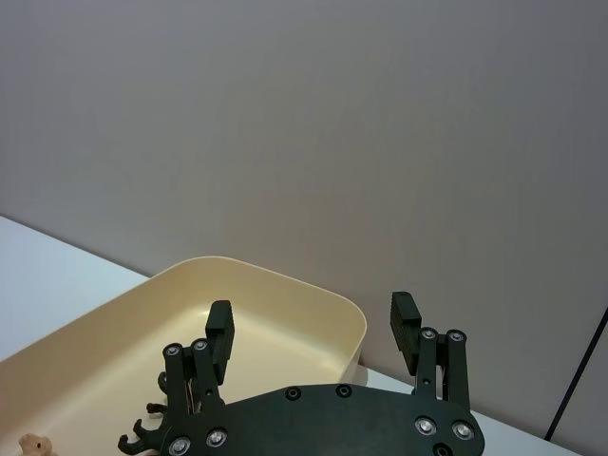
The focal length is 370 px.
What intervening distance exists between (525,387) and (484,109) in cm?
27.1

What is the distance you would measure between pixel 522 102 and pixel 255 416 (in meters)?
0.298

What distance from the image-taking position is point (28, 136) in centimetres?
57.0

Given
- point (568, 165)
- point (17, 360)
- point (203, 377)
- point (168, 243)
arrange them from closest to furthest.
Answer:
1. point (203, 377)
2. point (568, 165)
3. point (17, 360)
4. point (168, 243)

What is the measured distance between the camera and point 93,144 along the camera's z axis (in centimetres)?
51.4

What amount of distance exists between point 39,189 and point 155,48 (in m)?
0.359

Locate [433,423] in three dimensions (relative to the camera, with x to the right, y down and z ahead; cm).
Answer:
(3.7, 5.7, 10.7)

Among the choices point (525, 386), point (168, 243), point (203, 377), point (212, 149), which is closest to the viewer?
point (203, 377)

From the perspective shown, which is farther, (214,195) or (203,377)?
(214,195)

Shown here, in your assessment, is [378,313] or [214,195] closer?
[378,313]

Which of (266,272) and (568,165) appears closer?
(568,165)

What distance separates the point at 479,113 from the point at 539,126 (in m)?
0.045

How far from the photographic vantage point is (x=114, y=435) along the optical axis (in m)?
0.337

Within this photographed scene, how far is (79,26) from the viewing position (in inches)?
17.64

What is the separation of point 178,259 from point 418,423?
1.537ft

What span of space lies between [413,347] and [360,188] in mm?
235

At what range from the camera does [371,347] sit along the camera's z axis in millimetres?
429

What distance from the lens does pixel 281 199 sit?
41.5 centimetres

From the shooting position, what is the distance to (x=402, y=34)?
30.6cm

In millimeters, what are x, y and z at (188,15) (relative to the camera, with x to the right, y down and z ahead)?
(-121, -219, 382)

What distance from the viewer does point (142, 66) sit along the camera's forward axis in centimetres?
43.2

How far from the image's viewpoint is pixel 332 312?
419 mm

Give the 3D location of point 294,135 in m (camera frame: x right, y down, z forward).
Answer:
(-0.012, -0.094, 0.381)
